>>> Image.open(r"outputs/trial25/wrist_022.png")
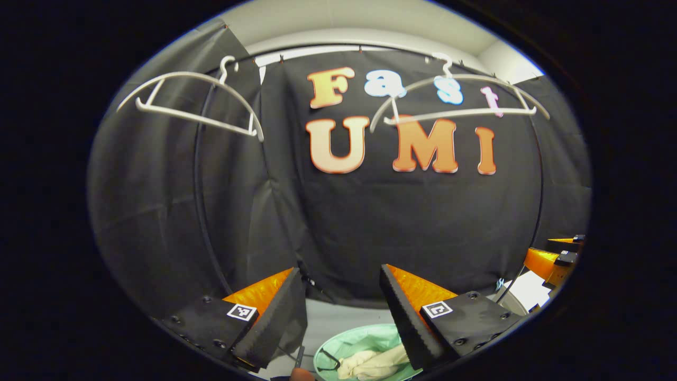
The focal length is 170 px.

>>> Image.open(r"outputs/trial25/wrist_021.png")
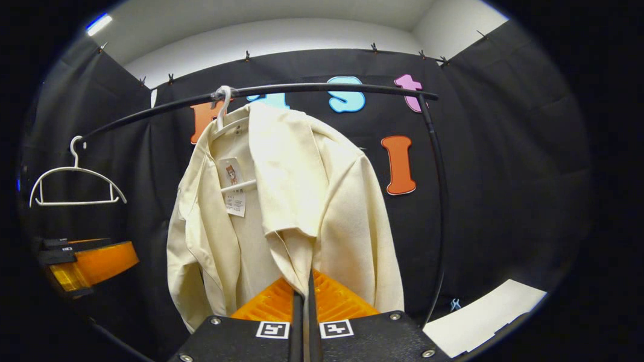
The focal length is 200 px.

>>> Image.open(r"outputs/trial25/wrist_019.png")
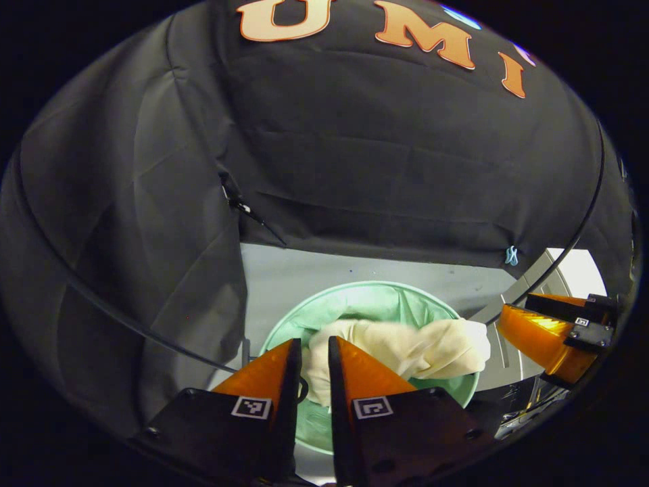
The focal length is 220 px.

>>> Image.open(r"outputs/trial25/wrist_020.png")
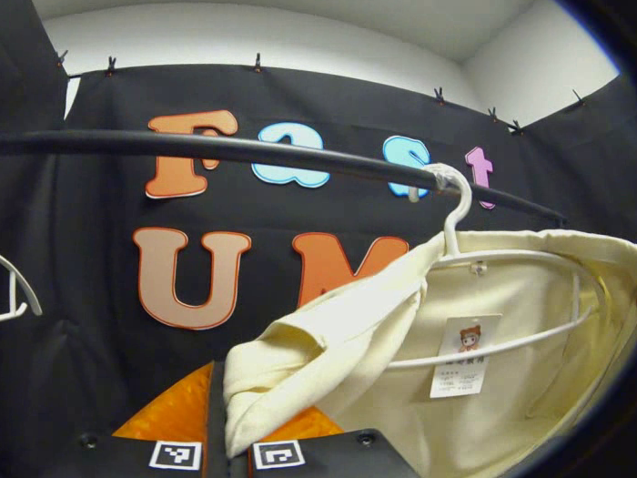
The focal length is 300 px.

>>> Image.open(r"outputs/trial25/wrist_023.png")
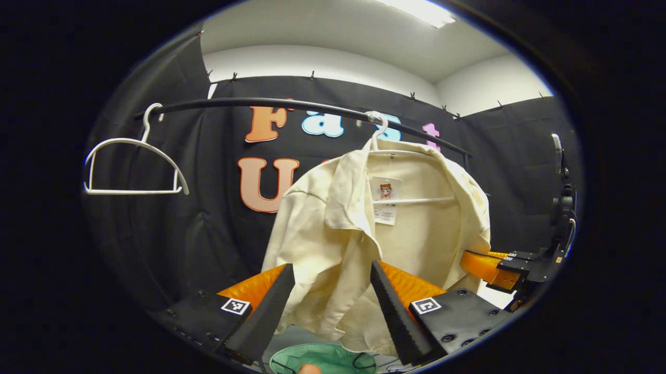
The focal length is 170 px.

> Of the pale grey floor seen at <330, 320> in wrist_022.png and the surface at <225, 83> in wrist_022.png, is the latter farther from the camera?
No
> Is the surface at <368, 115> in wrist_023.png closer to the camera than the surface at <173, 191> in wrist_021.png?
Yes
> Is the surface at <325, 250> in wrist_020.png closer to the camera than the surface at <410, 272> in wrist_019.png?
Yes
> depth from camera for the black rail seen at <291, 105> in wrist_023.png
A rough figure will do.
9 in
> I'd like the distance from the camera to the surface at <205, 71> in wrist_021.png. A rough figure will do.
36 in
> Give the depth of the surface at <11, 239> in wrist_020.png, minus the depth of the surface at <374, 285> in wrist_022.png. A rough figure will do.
-20 in
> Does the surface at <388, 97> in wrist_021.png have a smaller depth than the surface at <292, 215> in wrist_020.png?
No
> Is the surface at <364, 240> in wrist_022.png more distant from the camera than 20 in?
Yes
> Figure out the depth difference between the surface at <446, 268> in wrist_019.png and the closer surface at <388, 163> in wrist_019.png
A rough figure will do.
17 in
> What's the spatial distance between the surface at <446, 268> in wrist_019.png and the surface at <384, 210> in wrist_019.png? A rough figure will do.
24 in
